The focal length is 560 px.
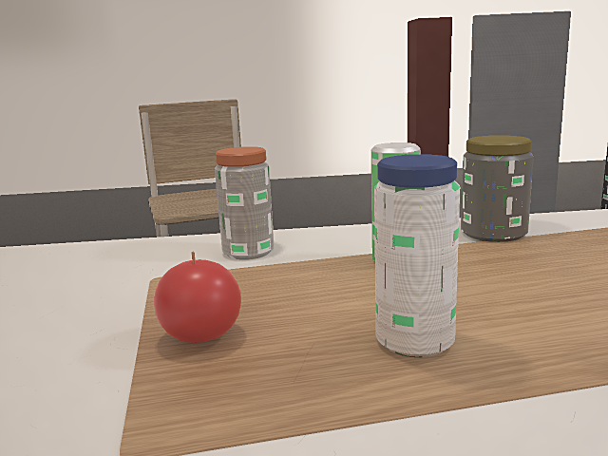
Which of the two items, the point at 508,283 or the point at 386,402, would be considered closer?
the point at 386,402

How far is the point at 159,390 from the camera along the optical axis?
1.355ft

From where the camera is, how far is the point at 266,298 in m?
0.57

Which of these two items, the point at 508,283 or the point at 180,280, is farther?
the point at 508,283

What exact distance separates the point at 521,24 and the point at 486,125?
416mm

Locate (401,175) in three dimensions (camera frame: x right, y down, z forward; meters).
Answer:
(0.069, -0.038, 0.402)

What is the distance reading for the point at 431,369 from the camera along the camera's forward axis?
0.42 metres

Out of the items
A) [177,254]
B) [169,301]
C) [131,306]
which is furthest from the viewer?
[177,254]

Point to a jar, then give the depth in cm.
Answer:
[496, 188], 67.8 cm

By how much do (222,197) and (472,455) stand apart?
1.387 ft

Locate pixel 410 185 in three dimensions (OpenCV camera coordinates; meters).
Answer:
(0.076, -0.030, 0.401)

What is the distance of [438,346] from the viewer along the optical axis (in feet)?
1.43

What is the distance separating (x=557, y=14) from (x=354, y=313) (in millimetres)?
2205

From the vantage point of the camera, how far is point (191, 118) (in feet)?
7.99

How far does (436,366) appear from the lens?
0.43 meters

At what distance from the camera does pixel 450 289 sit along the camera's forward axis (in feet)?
1.41

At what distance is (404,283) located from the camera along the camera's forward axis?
0.42 meters

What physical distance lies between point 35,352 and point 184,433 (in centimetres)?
19.4
